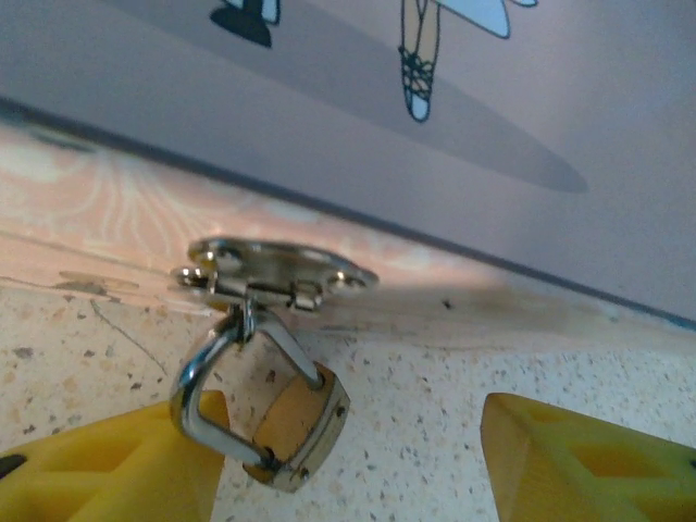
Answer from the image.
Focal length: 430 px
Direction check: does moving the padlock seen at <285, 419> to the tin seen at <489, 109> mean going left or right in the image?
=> Right
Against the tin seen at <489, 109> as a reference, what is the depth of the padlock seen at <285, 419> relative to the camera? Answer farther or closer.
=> Farther
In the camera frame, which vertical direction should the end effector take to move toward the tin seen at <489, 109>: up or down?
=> Up
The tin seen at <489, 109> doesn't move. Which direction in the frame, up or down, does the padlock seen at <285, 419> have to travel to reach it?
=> Up
